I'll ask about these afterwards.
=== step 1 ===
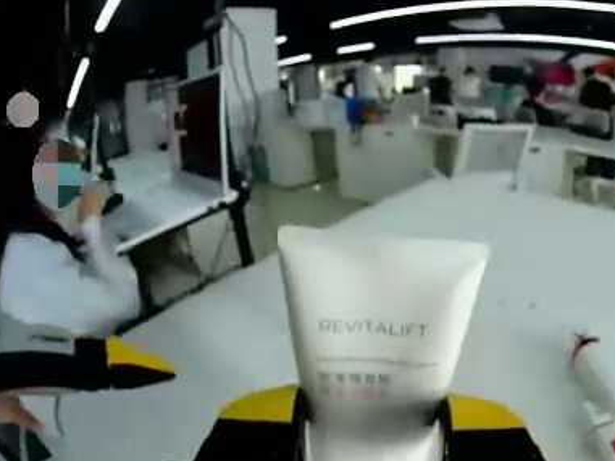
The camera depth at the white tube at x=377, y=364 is 0.10 m.
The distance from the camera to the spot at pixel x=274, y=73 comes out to 4.67 m.
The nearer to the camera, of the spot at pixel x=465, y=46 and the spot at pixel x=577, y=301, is the spot at pixel x=577, y=301.
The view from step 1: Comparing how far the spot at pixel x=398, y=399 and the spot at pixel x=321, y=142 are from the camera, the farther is the spot at pixel x=321, y=142.
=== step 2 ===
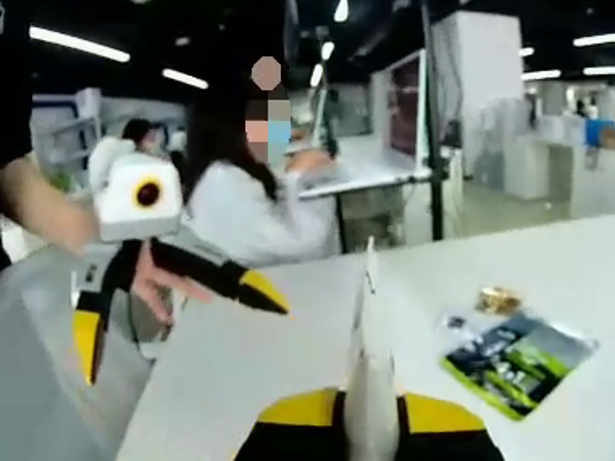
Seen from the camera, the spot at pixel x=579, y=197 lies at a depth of 2.21 m.
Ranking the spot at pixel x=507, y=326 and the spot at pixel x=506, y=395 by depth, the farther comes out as the spot at pixel x=507, y=326.
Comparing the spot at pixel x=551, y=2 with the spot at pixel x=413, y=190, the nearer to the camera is the spot at pixel x=413, y=190.
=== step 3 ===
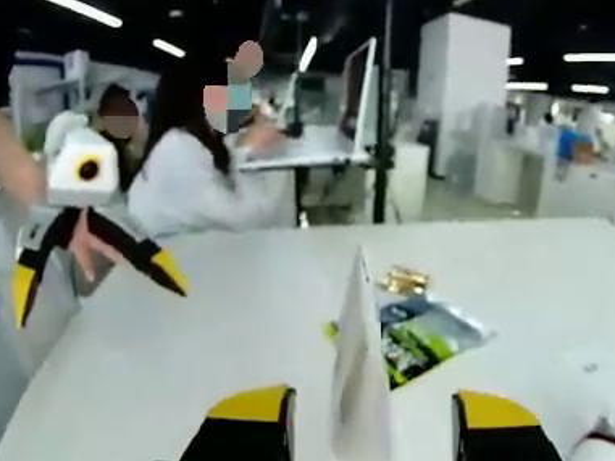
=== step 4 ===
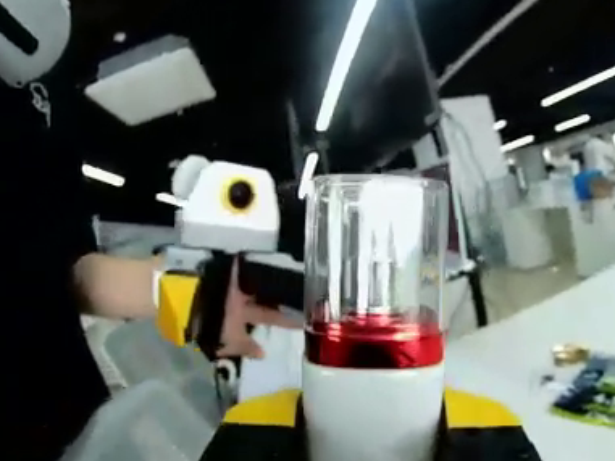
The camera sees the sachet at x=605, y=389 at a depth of 0.26 m.
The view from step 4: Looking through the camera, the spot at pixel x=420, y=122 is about 0.61 m away.
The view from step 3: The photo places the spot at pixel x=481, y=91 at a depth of 4.03 m.
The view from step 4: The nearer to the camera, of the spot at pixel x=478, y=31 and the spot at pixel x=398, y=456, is the spot at pixel x=398, y=456.
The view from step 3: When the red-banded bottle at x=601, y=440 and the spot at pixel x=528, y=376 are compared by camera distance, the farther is the spot at pixel x=528, y=376.
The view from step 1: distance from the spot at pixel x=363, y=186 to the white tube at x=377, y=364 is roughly 3.06 m
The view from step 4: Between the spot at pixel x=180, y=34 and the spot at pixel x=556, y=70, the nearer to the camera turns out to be the spot at pixel x=180, y=34.
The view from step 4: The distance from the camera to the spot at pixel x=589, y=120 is 3.82 m.
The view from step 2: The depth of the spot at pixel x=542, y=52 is 3.94 m.
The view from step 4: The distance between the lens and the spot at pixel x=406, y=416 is 0.08 m.
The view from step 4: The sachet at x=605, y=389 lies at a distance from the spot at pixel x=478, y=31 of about 3.84 m.
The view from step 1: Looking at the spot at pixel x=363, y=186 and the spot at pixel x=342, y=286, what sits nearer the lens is the spot at pixel x=342, y=286.
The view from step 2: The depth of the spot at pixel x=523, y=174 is 3.13 m.
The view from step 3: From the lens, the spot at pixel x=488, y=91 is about 4.02 m away.
